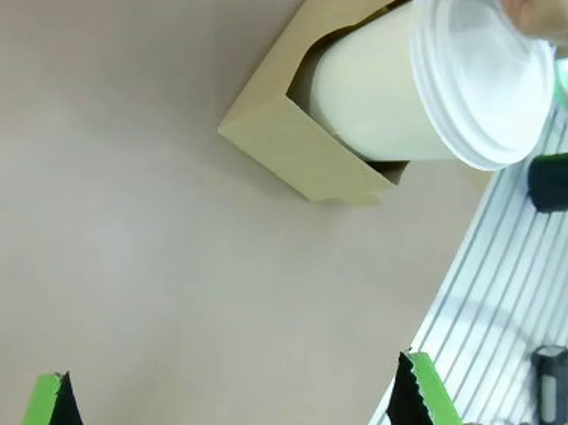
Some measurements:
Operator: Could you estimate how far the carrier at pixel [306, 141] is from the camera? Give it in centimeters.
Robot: 29.6 centimeters
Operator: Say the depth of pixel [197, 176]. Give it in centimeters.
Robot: 33.8 centimeters
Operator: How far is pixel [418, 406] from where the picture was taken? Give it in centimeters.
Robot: 11.7 centimeters
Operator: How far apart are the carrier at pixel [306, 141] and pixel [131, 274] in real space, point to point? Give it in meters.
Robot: 0.129 meters
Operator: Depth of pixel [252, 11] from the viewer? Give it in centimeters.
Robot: 36.5 centimeters
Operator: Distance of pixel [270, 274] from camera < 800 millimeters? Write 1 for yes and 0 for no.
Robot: 1
